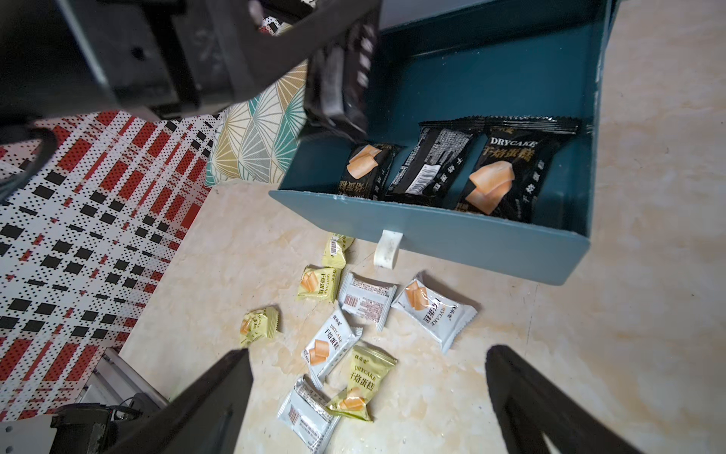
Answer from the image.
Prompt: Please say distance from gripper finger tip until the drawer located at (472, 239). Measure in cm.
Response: 7.7 cm

